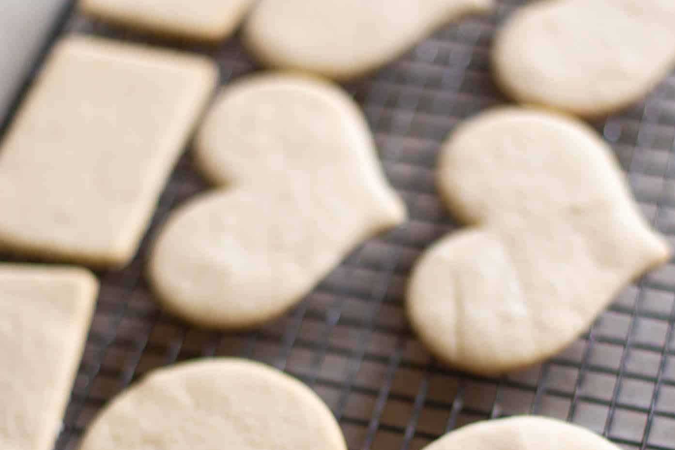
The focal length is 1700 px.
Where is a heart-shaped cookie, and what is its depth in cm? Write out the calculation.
Pixel: (525, 241)
Edges: (465, 369), (583, 125)
Size in the image = √((583 - 465)² + (369 - 125)²) = 271 px
Physical size ≈ 7.4 cm
Distance = focal length × physical size / size in the image = 1700 × 7.4 / 271 = 46.4 cm
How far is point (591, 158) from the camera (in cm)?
48.0
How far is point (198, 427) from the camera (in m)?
0.433
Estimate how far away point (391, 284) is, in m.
0.481
